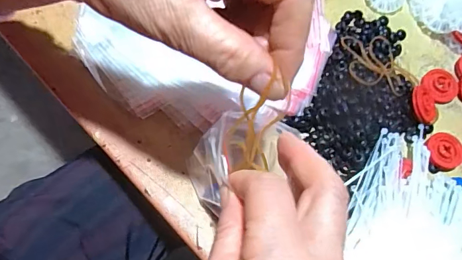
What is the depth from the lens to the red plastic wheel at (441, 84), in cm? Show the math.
Edge pixels: (428, 70), (454, 99)
Actual size parallel to the image plane ~ 3.5 cm
Size in pixels = sqrt((454 - 428)**2 + (99 - 70)**2) = 39 px
Focal length ~ 390 px
Depth = focal length * actual size / size in pixels = 390 * 3.5 / 39 = 35.0 cm
